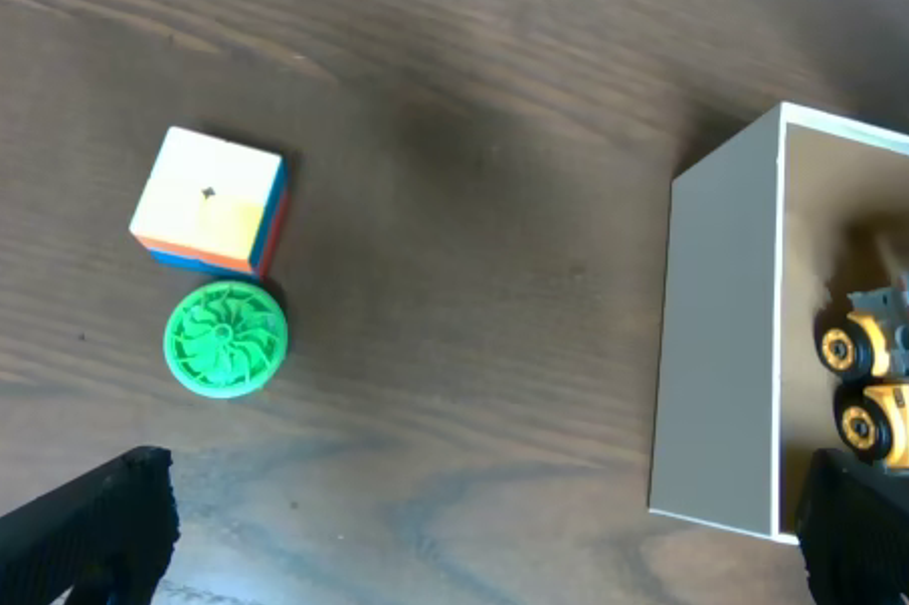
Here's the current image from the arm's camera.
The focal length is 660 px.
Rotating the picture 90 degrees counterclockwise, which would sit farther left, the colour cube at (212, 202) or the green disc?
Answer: the colour cube
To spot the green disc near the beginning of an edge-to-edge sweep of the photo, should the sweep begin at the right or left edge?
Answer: left
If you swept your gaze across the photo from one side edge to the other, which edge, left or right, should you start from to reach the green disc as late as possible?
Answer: right
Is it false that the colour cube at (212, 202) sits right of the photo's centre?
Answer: yes
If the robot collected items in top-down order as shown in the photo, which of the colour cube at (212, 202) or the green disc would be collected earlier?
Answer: the colour cube
